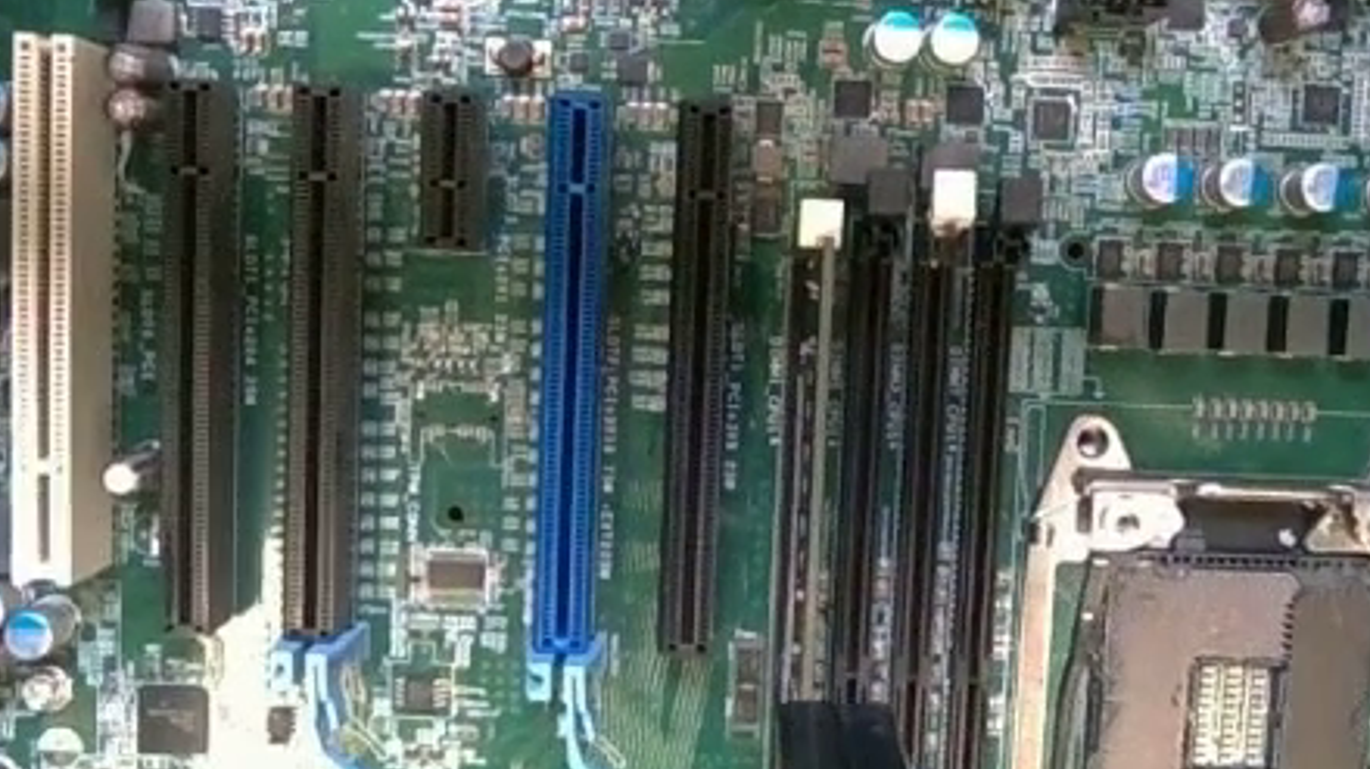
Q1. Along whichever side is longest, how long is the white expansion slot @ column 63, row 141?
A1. Around 8.4 cm, longest side.

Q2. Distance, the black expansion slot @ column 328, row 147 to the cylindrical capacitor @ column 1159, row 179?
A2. That's roughly 13.3 cm.

